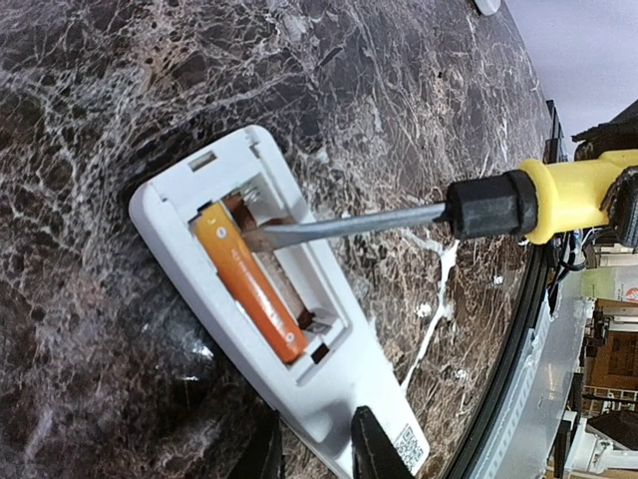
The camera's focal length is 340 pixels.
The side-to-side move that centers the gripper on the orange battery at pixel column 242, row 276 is 1.8 cm left.
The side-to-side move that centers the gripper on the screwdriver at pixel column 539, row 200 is 4.4 cm right.
